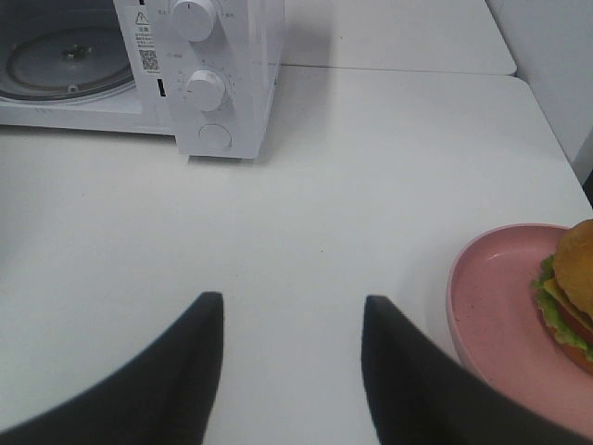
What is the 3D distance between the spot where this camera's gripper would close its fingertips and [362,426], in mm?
257

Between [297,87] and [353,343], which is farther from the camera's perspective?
[297,87]

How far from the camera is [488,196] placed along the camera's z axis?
0.489 metres

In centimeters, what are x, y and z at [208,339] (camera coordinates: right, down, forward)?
(-1.9, 2.9, 9.9)

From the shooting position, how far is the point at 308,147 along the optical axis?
0.559 metres

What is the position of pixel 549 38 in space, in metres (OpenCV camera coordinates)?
(0.329, -0.217, 0.608)

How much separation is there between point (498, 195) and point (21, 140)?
0.574m

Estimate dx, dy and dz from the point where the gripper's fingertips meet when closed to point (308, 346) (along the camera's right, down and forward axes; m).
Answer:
(0.005, 0.077, 0.267)

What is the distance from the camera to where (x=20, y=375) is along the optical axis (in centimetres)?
37.6

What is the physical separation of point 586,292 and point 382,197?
0.684 feet

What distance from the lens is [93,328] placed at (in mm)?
404

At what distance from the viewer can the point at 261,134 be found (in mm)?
522

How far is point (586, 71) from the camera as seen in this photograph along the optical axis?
1.721 feet

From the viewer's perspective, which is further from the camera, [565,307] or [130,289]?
[130,289]

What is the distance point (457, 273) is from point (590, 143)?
252mm

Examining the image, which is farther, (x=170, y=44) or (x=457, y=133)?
(x=457, y=133)

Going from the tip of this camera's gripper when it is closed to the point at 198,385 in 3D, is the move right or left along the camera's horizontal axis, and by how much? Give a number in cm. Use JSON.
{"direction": "left", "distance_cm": 2.4}

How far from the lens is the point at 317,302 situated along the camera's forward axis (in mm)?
411

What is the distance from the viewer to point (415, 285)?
1.374 feet

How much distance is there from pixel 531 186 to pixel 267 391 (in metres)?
0.344

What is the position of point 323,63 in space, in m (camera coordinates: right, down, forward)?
(0.040, -0.211, 0.689)

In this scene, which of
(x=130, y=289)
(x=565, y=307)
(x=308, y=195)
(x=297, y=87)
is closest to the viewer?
(x=565, y=307)

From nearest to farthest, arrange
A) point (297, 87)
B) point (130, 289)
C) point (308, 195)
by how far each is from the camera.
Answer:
1. point (130, 289)
2. point (308, 195)
3. point (297, 87)

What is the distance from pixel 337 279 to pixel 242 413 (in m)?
0.141

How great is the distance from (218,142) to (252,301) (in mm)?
192

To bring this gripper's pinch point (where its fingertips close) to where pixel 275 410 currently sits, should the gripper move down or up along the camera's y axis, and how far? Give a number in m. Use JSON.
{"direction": "down", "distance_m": 0.114}

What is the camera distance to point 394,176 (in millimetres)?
517
